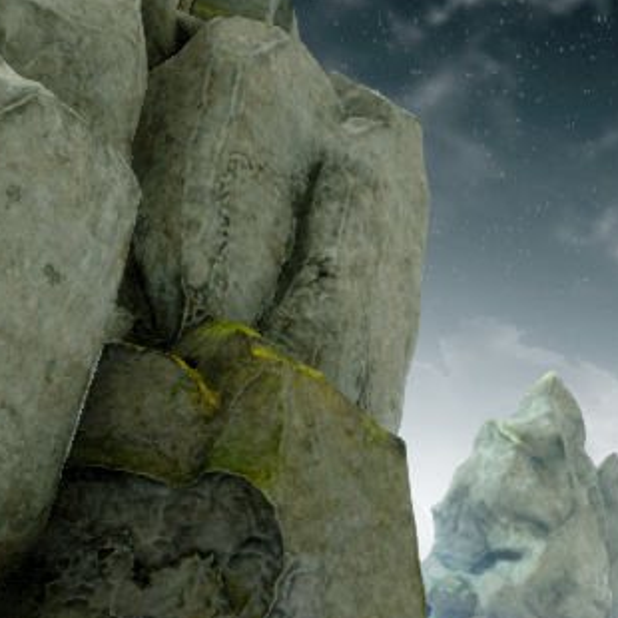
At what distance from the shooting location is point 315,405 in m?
8.94

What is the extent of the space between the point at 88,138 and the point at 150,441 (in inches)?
141

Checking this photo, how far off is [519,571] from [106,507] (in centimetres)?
4973

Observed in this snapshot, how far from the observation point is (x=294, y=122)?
13.5 metres

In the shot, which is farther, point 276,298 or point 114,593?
point 276,298

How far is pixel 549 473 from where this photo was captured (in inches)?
2185

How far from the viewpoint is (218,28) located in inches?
495

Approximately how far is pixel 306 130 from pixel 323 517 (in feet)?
28.5

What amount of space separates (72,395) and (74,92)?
192 inches

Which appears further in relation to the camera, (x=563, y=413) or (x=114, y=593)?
(x=563, y=413)

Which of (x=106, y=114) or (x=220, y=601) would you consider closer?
(x=220, y=601)

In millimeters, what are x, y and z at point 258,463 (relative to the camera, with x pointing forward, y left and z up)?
(7709, 617, -1943)

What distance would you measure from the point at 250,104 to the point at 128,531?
26.6ft

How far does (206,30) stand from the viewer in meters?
12.6

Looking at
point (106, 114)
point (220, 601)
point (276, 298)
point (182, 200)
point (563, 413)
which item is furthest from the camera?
point (563, 413)

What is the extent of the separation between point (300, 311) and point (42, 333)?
21.5 feet

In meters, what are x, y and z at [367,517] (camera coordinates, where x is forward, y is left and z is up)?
(8.57, -0.83, -2.94)

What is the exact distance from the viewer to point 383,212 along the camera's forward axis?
15.3 metres

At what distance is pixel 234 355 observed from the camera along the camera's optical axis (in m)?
9.44

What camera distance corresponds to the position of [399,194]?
16.5m

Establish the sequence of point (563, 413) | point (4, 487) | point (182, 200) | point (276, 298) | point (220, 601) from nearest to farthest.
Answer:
point (4, 487) < point (220, 601) < point (182, 200) < point (276, 298) < point (563, 413)

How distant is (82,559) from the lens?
7.27m

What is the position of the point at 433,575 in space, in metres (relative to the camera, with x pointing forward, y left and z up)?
(51.95, -10.77, -23.01)
